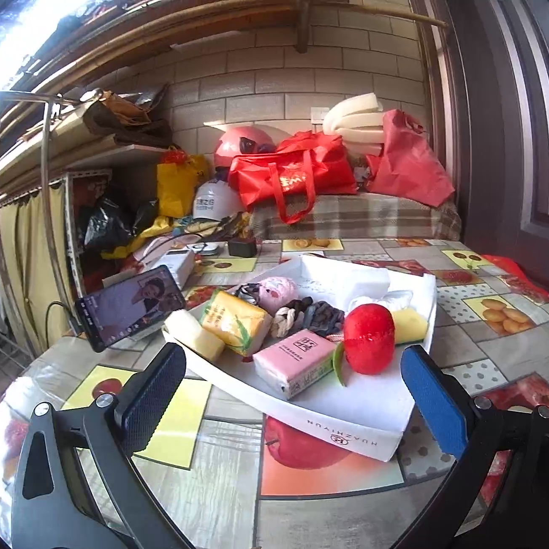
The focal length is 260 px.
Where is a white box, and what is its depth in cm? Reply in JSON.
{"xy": [363, 416], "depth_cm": 18.9}
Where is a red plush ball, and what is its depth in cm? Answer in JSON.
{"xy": [368, 324], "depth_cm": 21.5}
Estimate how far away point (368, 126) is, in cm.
76.8
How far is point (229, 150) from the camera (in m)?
0.842
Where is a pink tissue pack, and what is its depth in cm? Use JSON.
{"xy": [297, 361], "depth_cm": 22.1}
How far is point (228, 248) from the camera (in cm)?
62.4
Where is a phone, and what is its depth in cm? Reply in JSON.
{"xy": [121, 309], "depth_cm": 28.4}
